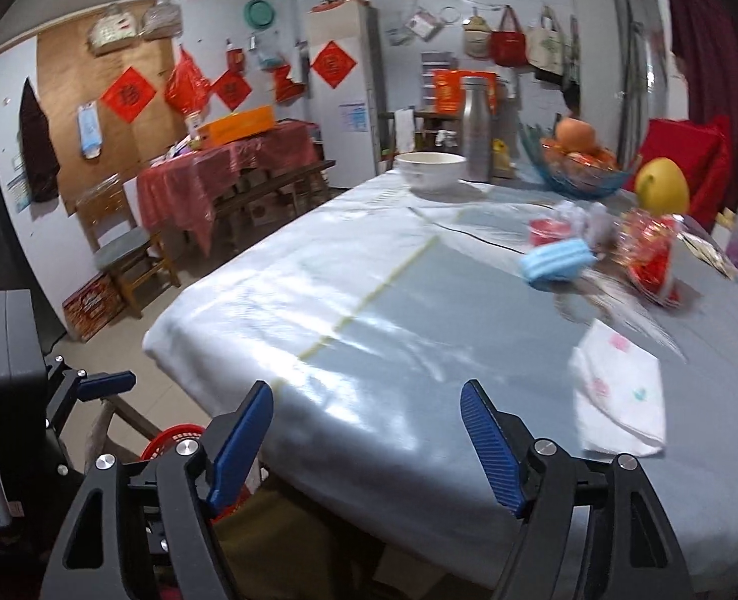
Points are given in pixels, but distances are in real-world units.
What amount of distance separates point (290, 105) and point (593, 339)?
3333 millimetres

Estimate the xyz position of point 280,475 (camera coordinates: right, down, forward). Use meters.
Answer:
(-0.069, 0.135, 0.206)

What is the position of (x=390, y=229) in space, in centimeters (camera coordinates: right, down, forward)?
(2.7, -9.0, 38.9)

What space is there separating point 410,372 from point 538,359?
3.75 inches

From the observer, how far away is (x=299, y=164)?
1.831 meters

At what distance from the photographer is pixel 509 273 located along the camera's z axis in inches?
11.38

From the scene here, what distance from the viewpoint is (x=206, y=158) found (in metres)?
1.244

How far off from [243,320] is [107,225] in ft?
6.943

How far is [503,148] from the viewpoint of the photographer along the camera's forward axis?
0.591 m

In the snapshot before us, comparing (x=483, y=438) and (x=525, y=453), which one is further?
(x=483, y=438)

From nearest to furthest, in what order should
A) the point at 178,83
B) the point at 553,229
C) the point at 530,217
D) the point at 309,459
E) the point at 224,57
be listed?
the point at 309,459, the point at 553,229, the point at 530,217, the point at 178,83, the point at 224,57

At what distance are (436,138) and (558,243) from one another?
203.6 centimetres

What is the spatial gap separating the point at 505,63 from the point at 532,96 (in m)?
0.341

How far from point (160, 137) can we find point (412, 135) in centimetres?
188.0

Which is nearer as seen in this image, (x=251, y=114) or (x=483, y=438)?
(x=483, y=438)

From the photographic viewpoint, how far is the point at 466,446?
157mm

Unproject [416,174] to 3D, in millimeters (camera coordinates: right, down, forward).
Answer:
(74, -195, 452)

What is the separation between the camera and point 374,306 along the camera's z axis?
0.266 metres

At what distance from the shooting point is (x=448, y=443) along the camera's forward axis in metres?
0.160

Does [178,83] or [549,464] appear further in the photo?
[178,83]

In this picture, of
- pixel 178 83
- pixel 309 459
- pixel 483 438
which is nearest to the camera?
pixel 483 438

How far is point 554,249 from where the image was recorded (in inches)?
10.37

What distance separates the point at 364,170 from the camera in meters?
2.573
